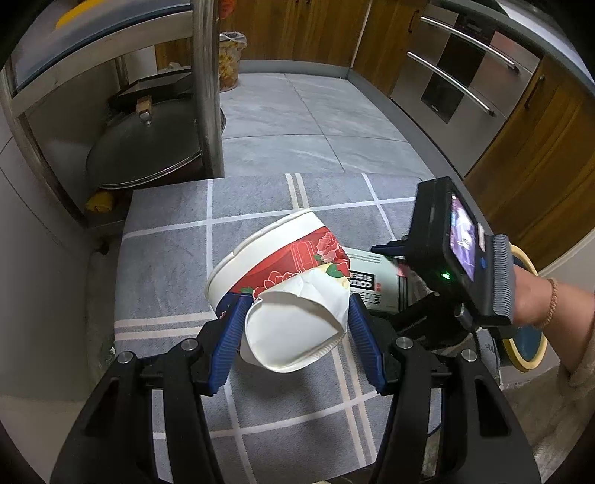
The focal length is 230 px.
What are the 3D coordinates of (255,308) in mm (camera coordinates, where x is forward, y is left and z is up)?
(108, 19, -31)

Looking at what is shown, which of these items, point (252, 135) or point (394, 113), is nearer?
point (252, 135)

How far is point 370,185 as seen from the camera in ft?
1.160

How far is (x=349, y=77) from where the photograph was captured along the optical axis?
1.206 m

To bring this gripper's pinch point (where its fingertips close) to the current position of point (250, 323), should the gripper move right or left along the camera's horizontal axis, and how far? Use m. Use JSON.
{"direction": "left", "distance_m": 0.022}

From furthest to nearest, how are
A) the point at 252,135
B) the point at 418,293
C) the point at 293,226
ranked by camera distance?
1. the point at 252,135
2. the point at 418,293
3. the point at 293,226

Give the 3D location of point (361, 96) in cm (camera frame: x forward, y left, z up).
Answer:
(110.6, -39.3, 86.7)

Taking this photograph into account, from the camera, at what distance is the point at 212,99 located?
0.825ft

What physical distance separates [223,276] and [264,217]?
171 mm

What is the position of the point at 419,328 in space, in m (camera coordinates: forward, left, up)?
(0.163, -0.105, -0.071)

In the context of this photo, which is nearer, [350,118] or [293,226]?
[293,226]

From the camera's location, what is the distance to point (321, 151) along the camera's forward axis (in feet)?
2.441

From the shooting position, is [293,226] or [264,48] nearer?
[293,226]

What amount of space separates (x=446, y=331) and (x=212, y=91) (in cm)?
36.9

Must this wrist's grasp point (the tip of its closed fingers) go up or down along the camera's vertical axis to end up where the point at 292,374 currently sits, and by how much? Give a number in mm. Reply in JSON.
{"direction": "down", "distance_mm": 95}

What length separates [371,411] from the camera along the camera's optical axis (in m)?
0.187

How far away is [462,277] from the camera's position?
113 millimetres

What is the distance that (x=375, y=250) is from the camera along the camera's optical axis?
0.267 metres

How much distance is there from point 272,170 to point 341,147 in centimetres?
29.9

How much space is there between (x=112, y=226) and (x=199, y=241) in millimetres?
298

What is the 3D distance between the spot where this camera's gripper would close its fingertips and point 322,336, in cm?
2.8

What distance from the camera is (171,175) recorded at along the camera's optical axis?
0.324 meters

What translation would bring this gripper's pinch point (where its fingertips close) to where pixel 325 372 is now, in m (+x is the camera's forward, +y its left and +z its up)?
(0.077, -0.032, -0.096)

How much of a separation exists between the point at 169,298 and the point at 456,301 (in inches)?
10.45

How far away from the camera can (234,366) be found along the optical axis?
198 millimetres

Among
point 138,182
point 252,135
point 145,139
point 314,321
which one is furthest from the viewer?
point 252,135

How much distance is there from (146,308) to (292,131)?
77.7cm
